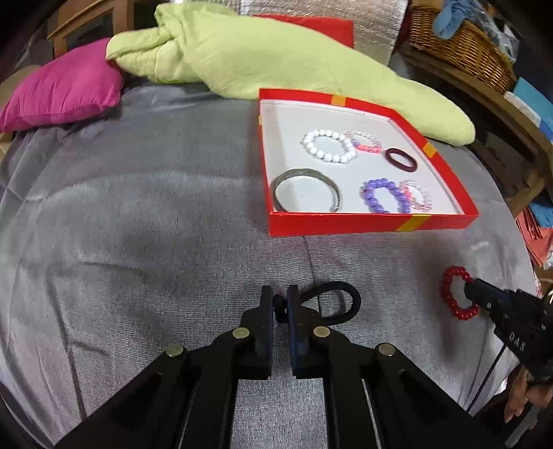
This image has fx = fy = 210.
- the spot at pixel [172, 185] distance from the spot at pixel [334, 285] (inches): 6.8
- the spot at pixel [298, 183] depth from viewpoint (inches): 7.9
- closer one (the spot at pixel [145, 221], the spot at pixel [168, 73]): spot at pixel [145, 221]
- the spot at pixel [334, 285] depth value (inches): 5.6
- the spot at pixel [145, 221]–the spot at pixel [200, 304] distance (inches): 3.7
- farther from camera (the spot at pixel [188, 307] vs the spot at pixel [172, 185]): spot at pixel [172, 185]
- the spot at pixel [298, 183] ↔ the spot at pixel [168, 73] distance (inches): 13.1
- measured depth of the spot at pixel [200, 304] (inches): 5.1
